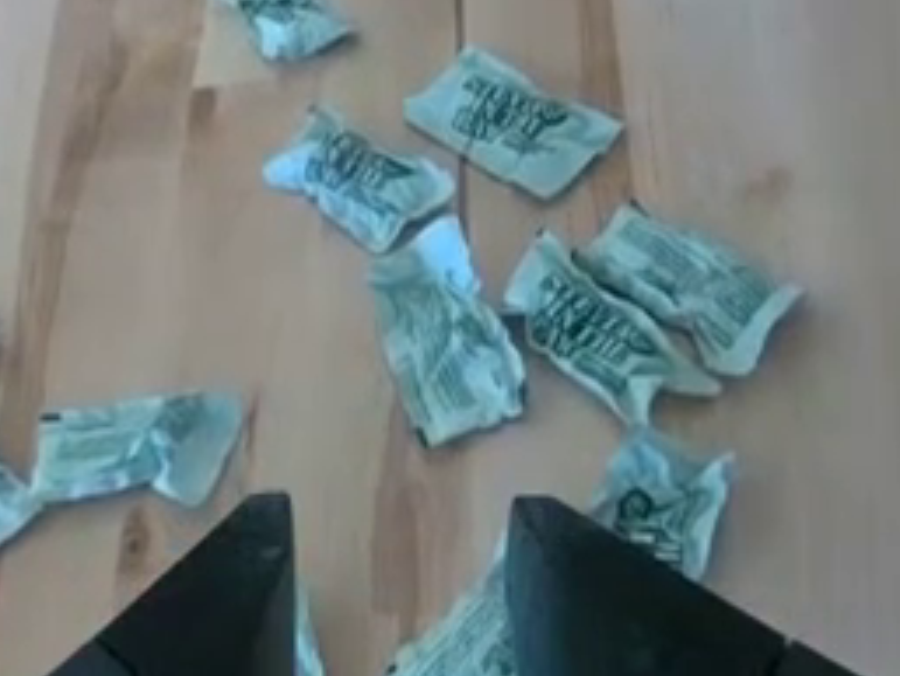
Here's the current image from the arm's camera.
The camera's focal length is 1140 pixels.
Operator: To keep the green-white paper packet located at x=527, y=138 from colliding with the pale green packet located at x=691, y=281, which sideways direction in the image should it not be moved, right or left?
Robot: right
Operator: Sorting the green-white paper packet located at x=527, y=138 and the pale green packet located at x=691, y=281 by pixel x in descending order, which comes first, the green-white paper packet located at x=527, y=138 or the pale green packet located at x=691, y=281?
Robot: the pale green packet
